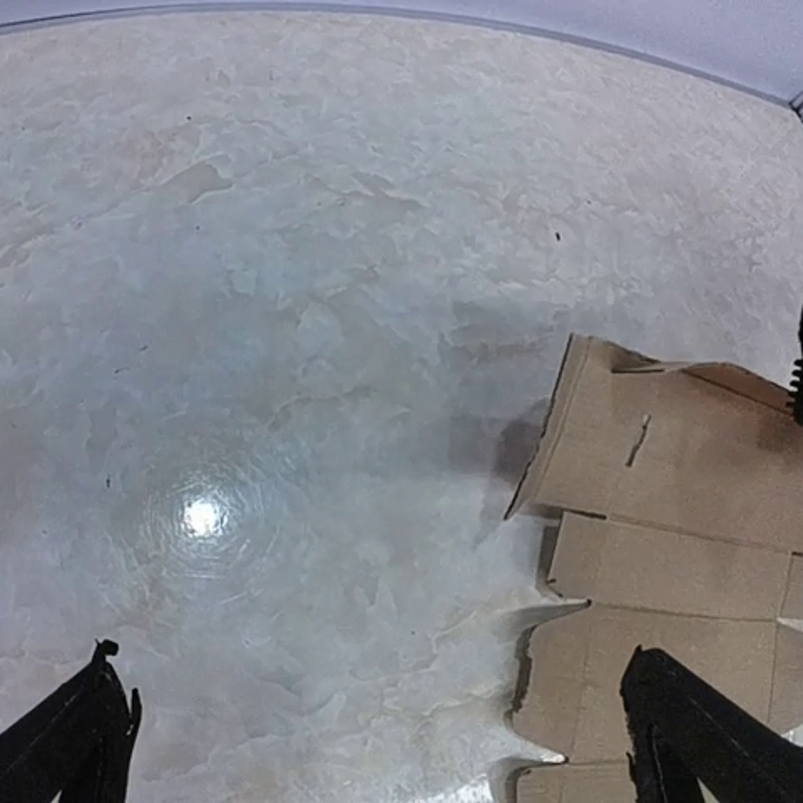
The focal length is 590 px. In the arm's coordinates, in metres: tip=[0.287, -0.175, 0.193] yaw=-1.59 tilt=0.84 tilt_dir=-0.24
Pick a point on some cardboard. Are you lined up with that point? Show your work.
Cardboard: at (691, 450)
Going straight down, the gripper lands at: (281, 645)
Gap right in the image ~ 0.210 m
Gap up in the image ~ 0.088 m
Image right, in the arm's axes = (cos(yaw), sin(yaw)) = (cos(-1.59), sin(-1.59)) = (-0.019, -1.000)
Image up, in the arm's axes = (-sin(yaw), cos(yaw)) = (1.000, -0.019)
Move = gap right * image right + gap up * image up = 0.210 * (-0.019, -1.000) + 0.088 * (1.000, -0.019) = (0.084, -0.212) m
New position = tip + move = (0.287, -0.175) + (0.084, -0.212) = (0.371, -0.387) m
Length of the move = sqrt(0.084**2 + (-0.212)**2) = 0.228 m
Lined up (within 0.02 m)? 0.228 >= 0.02, so no
